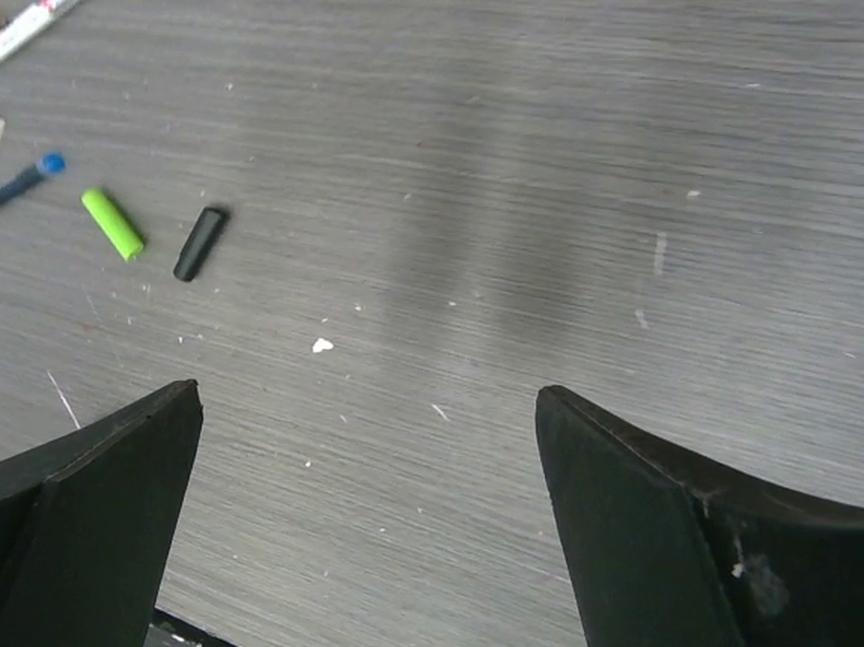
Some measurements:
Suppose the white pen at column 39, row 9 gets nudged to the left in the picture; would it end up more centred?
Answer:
no
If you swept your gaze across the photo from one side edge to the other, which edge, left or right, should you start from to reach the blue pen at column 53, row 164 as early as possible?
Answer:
left
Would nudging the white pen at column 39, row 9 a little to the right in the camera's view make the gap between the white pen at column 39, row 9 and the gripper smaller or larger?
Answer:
smaller
